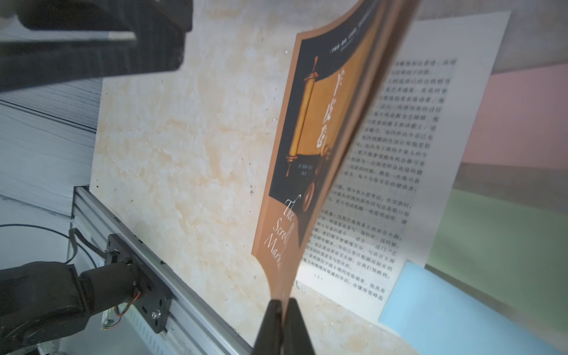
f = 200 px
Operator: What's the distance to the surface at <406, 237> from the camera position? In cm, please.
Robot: I'd estimate 15.3 centimetres.
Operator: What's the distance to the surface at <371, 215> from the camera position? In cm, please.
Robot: I'd estimate 16.5 centimetres.
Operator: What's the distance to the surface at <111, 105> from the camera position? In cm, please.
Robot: I'd estimate 38.4 centimetres.
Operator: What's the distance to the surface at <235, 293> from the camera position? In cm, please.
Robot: I'd estimate 24.0 centimetres.
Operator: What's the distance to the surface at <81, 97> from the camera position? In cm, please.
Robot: I'd estimate 42.6 centimetres.
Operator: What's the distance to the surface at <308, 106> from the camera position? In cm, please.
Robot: I'd estimate 18.4 centimetres.
